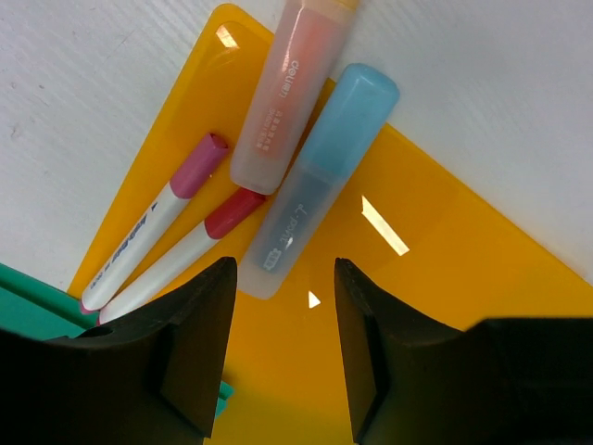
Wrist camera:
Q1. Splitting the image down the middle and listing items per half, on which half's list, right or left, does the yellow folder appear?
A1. right

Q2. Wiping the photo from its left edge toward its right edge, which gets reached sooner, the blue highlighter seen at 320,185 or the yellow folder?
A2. the blue highlighter

